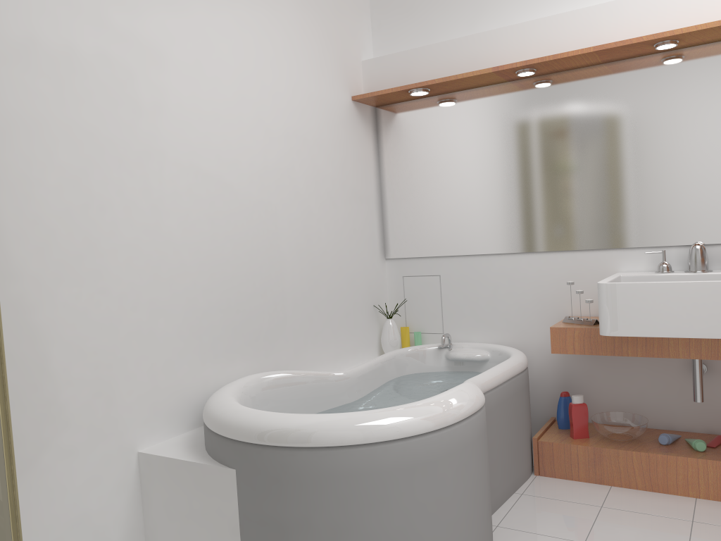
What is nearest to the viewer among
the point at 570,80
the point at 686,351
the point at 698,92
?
the point at 686,351

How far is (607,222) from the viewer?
3028mm

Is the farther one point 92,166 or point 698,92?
point 698,92

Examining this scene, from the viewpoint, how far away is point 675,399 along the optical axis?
2942 mm

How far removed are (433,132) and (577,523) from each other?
6.81 feet

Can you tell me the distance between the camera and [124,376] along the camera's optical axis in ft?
6.93

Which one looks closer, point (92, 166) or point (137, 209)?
point (92, 166)

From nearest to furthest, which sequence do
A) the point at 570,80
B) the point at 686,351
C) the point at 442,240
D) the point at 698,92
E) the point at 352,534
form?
the point at 352,534 → the point at 686,351 → the point at 698,92 → the point at 570,80 → the point at 442,240

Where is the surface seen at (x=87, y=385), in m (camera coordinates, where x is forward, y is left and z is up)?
(1.99, 0.87, -0.37)

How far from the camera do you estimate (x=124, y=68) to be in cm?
215

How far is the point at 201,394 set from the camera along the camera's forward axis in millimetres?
2411

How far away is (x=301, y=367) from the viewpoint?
2.96 m

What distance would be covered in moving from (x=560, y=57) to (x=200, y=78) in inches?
62.9

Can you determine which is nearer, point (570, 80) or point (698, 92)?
point (698, 92)

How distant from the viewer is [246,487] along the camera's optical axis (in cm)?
189

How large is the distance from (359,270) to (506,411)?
1140mm

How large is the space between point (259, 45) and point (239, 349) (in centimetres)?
133

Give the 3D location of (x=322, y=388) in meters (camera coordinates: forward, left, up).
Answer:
(2.73, 0.17, -0.51)

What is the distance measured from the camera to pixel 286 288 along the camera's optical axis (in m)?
2.88

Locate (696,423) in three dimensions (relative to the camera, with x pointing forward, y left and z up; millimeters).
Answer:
(2903, -1563, -712)

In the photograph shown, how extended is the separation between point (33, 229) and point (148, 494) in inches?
37.9

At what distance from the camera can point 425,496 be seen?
1.86 m

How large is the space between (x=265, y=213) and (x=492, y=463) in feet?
4.73
